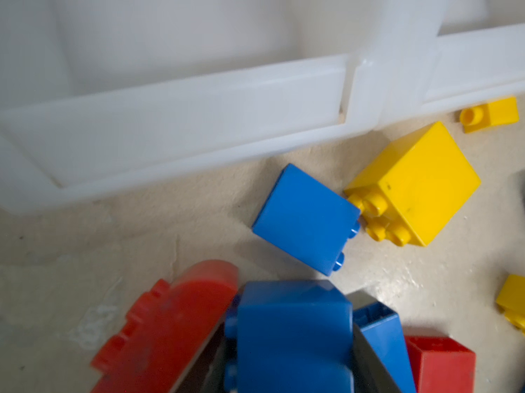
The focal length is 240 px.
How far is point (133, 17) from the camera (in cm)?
9.9
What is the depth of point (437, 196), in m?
0.096
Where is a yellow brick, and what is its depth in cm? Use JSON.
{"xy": [413, 187], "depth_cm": 9.4}
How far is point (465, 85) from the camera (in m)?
0.093
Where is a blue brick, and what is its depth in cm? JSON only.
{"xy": [306, 220], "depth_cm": 10.1}
